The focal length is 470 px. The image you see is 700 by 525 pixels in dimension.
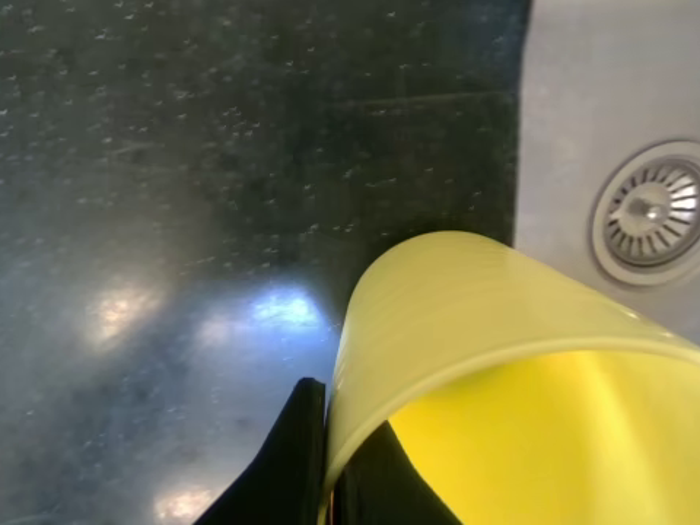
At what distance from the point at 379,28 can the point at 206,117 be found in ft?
0.160

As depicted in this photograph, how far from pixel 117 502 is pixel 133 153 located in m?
0.113

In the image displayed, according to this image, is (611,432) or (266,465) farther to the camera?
(611,432)

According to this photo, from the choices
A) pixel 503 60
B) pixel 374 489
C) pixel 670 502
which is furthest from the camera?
pixel 503 60

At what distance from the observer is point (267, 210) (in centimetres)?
12.8

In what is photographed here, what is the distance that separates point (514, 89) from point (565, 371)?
7.7 cm

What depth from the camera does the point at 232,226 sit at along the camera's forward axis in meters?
0.127

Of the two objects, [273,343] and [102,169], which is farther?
[273,343]

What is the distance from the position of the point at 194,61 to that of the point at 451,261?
3.11 inches

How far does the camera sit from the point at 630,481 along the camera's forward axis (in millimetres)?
111

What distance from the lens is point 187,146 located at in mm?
118

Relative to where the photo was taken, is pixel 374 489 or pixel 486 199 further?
pixel 486 199

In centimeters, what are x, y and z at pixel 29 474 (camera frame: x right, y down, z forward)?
(-10.0, 6.7, 13.8)

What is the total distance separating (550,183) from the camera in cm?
14.2

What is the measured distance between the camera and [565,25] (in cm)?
12.8

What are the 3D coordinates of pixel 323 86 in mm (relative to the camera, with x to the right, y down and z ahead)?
(-7, -45, 121)

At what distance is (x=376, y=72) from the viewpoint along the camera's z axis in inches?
4.82

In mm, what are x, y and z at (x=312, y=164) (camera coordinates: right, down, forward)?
(-10, -26, 127)

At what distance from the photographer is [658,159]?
147mm

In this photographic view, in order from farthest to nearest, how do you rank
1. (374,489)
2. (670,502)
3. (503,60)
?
(503,60), (670,502), (374,489)

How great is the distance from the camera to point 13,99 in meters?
0.106

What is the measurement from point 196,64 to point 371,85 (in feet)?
0.145
